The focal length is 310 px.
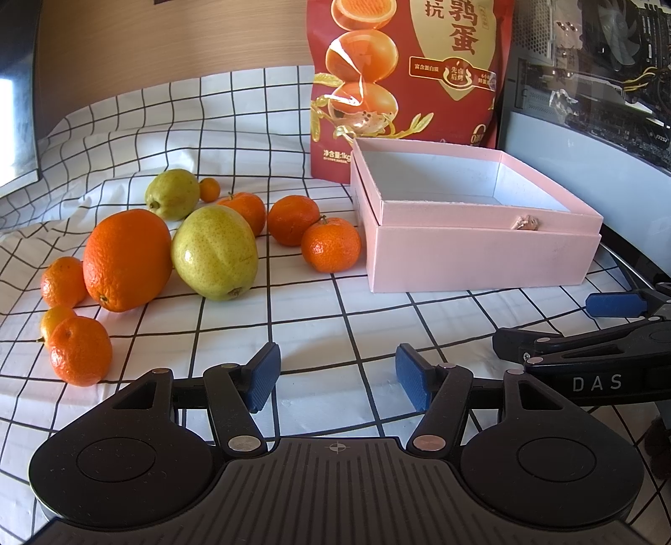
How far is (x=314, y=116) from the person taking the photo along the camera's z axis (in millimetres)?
367

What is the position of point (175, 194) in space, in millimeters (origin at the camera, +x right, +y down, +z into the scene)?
(-166, -84, 287)

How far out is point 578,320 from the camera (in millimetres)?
186

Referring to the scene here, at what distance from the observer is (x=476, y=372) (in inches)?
6.21

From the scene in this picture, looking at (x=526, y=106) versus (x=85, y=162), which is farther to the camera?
(x=526, y=106)

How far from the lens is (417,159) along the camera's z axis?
0.347m

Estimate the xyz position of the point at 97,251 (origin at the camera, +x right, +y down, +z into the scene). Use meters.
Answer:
(-0.152, -0.016, 0.158)

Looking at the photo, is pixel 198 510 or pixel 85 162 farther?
pixel 85 162

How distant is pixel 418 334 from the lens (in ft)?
0.602

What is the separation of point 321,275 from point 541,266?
6.77 inches

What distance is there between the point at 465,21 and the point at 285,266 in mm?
359

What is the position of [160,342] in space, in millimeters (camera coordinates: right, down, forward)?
(-111, 42, 174)

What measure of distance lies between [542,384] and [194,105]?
0.489m

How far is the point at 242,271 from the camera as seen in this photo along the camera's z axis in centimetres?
18.9

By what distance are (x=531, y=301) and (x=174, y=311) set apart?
0.864 ft

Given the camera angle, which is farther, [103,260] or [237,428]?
[103,260]

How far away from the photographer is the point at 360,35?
284 mm

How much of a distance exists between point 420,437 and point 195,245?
162 mm

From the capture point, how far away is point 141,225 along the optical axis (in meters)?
0.182

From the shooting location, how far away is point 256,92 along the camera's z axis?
381mm

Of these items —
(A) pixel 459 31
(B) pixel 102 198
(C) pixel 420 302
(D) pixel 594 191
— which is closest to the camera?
(C) pixel 420 302

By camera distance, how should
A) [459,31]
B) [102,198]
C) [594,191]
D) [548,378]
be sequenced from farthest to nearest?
1. [102,198]
2. [459,31]
3. [594,191]
4. [548,378]

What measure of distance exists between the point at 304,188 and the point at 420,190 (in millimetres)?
145
